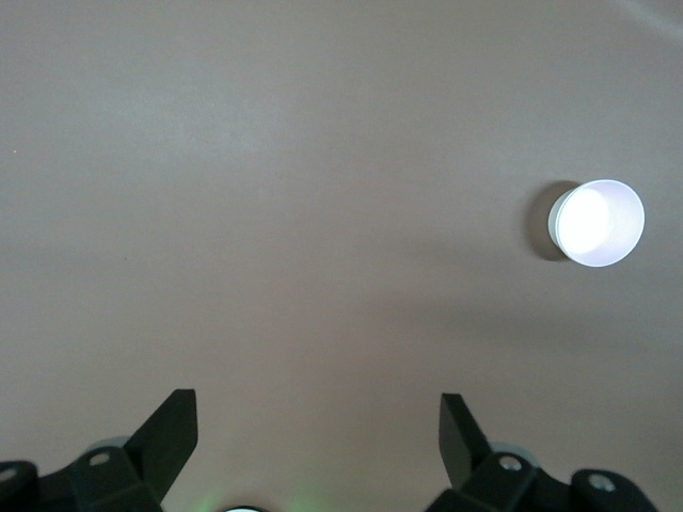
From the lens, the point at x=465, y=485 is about 3.9 inches away.
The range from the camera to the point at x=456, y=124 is 22.9 inches.
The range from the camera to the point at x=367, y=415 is 25.9 inches.
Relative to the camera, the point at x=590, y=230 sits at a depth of 23.4 inches.
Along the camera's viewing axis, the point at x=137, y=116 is 22.4 inches out.
